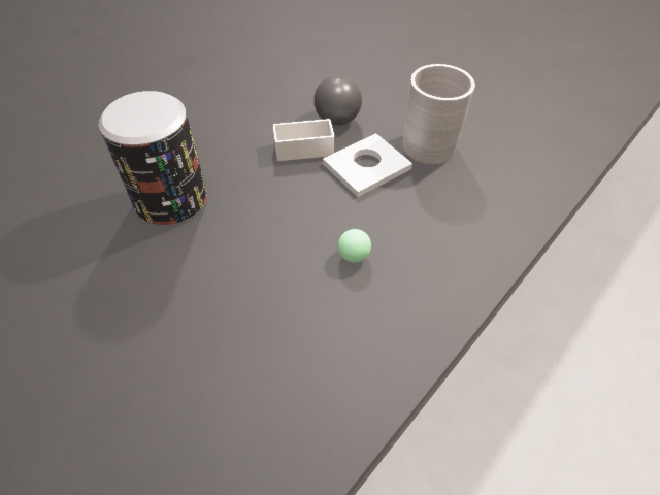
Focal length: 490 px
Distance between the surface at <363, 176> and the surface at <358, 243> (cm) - 11.1cm
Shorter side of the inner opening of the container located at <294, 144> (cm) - 2.8cm
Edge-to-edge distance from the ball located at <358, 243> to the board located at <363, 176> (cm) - 6.3cm
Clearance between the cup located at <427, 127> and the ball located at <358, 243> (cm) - 14.0cm
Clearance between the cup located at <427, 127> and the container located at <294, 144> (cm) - 8.0cm
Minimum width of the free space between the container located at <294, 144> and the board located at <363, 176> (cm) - 0.5cm
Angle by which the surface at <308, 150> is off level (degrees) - 90°
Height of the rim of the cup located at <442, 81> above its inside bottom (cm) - 8.0cm
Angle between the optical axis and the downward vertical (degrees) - 39°
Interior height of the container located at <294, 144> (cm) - 2.5cm
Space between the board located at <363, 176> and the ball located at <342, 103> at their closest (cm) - 3.0cm
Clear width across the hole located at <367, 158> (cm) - 3.2cm
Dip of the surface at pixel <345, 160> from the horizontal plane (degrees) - 0°
